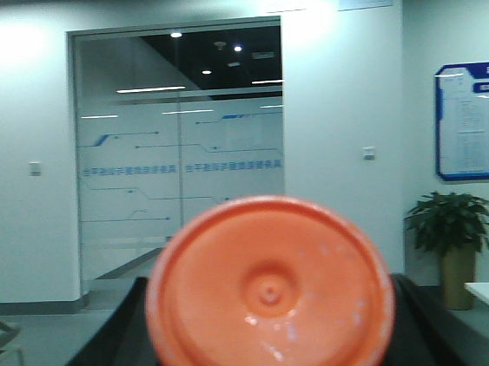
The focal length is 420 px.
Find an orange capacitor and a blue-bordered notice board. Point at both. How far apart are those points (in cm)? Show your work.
Orange capacitor: at (270, 292), depth: about 8.6 cm
Blue-bordered notice board: at (477, 148), depth: about 329.9 cm
Difference in the image plane: about 167.0 cm
Depth difference = 329.9 - 8.6 = 321.3 cm
Distance = sqrt(difference in the image plane^2 + depth difference^2) = sqrt(167.0^2 + 321.3^2) = 362.1 cm
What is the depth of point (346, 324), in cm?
8.0
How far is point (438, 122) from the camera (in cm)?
331.5
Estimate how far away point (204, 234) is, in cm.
9.1
